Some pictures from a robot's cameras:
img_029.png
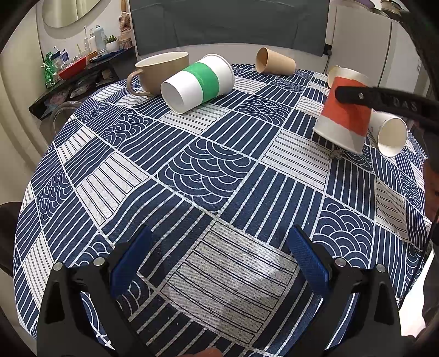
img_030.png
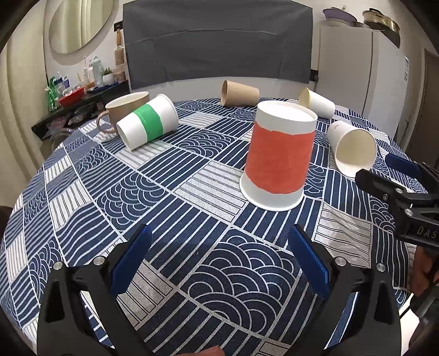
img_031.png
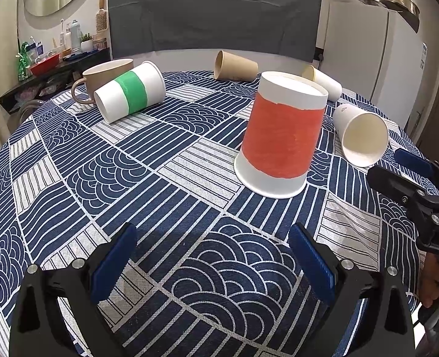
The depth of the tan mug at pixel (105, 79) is twenty-three centimetres.
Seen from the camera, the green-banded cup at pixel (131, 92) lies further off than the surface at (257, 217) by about seven centimetres.
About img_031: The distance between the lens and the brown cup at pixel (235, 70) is thirty-five centimetres.
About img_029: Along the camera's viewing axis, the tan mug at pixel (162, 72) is twenty-two centimetres out.
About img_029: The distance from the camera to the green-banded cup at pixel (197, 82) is nineteen centimetres.
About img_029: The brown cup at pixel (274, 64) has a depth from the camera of thirty-one centimetres.
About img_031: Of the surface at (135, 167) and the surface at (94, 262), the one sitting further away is the surface at (135, 167).
